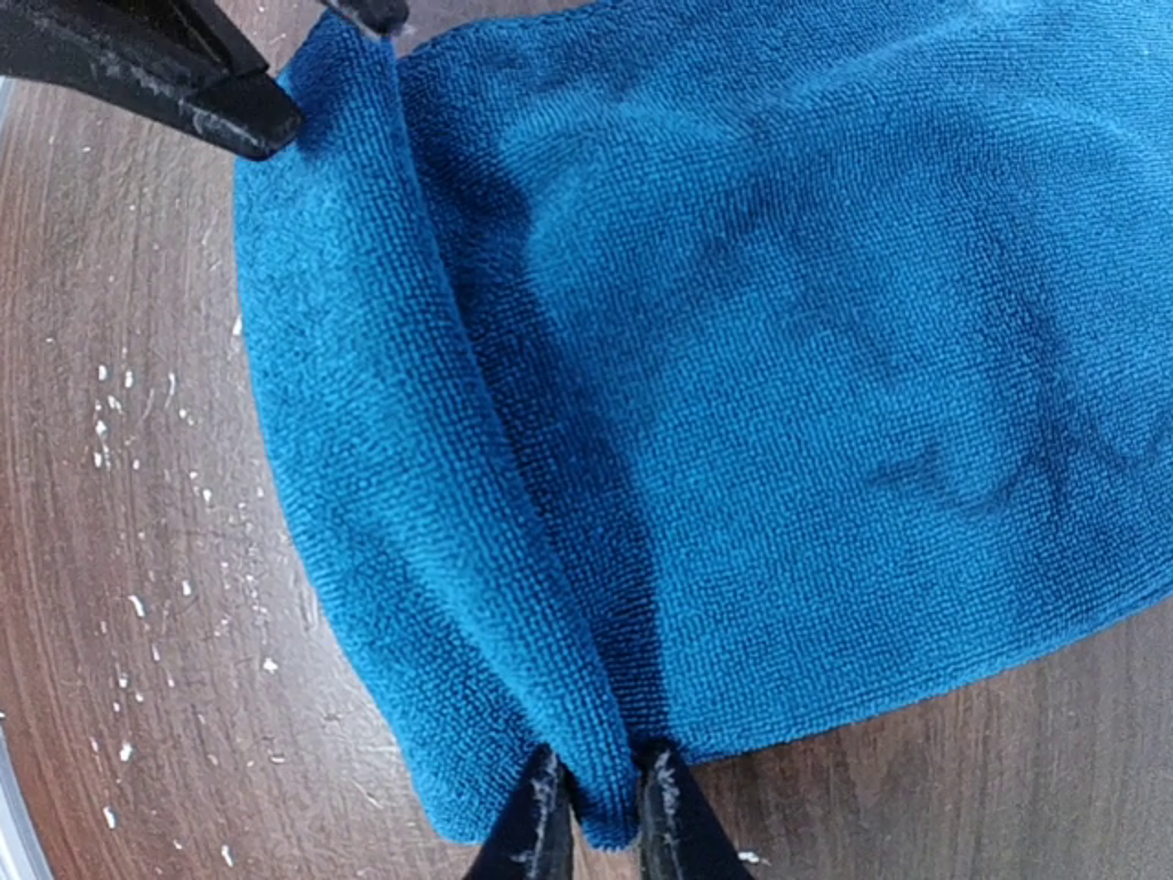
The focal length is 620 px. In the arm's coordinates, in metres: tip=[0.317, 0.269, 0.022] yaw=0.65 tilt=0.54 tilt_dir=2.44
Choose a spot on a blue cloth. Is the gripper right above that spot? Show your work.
Blue cloth: at (710, 347)
Going straight down, the gripper lands at: (605, 769)
Offset right in the picture ≈ 0.018 m
Offset up in the picture ≈ 0.068 m
Picture right, in the arm's axes = (cos(yaw), sin(yaw)) = (cos(0.65), sin(0.65)) = (0.796, 0.605)
Picture up, in the arm's axes = (-sin(yaw), cos(yaw)) = (-0.605, 0.796)
Move = offset right × picture right + offset up × picture up = 0.018 × (0.796, 0.605) + 0.068 × (-0.605, 0.796) = (-0.027, 0.065) m
New position = tip + move = (0.317, 0.269) + (-0.027, 0.065) = (0.290, 0.334) m
Length of the move = √((-0.027)² + 0.065²) = 0.070 m
Lined up (within 0.02 m)? 0.070 ≥ 0.02, so no
